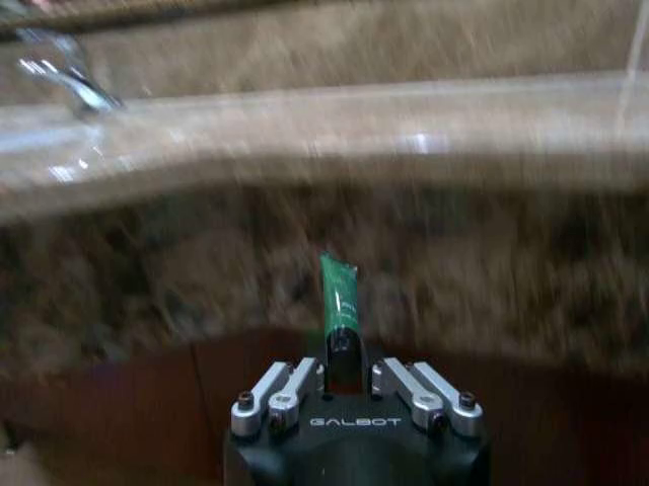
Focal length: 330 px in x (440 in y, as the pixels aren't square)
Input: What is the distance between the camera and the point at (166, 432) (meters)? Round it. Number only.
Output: 0.64
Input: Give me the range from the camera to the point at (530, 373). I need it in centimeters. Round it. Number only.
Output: 38
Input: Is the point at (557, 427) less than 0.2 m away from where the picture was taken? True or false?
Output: False
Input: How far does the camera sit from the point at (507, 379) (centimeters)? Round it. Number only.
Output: 40
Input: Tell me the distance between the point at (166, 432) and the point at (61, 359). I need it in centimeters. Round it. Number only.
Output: 24
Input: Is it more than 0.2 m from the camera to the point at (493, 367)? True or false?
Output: True
